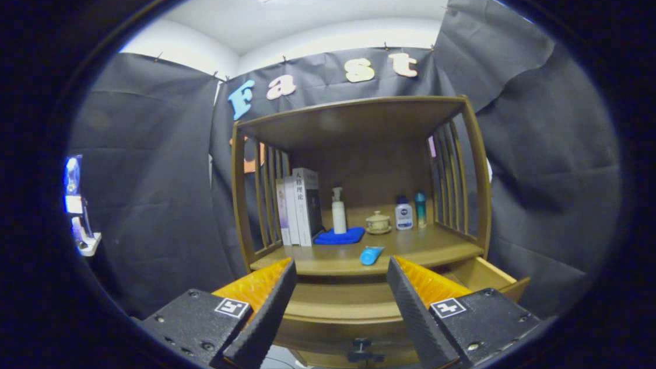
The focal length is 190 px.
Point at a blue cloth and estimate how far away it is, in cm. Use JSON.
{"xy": [329, 237], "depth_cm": 55.2}
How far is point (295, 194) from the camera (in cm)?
54.4
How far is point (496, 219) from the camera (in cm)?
71.9
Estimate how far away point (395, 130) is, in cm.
53.5
